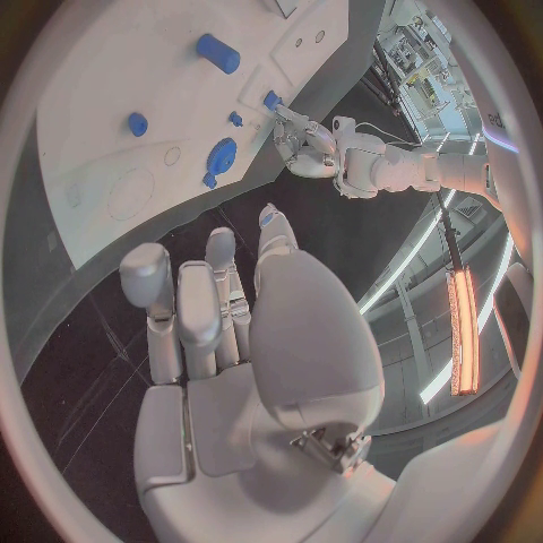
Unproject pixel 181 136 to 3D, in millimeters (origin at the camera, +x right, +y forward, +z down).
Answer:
(-92, 125, -118)

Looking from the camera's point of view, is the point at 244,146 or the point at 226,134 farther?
the point at 244,146

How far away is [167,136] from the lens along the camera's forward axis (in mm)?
109

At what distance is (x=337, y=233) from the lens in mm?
1004

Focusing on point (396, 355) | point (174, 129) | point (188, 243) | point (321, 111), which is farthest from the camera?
point (396, 355)

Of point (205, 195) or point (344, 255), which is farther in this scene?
point (344, 255)

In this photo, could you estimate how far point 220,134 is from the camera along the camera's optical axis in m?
0.186

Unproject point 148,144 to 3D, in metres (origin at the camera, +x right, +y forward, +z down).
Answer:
(-0.108, 0.095, -0.094)

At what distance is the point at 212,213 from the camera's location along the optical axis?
775mm

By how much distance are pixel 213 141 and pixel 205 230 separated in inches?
23.78

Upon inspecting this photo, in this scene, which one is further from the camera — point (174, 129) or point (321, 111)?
point (321, 111)

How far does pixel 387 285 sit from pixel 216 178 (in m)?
2.548

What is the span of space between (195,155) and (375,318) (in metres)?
2.982

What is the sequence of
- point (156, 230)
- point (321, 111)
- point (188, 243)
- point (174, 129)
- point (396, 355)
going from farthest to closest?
1. point (396, 355)
2. point (188, 243)
3. point (321, 111)
4. point (156, 230)
5. point (174, 129)

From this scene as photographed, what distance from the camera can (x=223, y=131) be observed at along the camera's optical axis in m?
0.187

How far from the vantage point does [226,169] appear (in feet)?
0.806

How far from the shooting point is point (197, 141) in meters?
0.162

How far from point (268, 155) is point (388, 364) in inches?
114.33

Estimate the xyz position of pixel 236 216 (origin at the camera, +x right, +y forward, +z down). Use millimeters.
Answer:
(-170, 849, -256)

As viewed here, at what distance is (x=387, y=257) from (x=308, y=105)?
1194mm

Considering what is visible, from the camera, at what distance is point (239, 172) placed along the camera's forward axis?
1.155ft

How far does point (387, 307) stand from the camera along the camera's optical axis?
82.85 inches

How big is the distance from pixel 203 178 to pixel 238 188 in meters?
0.204
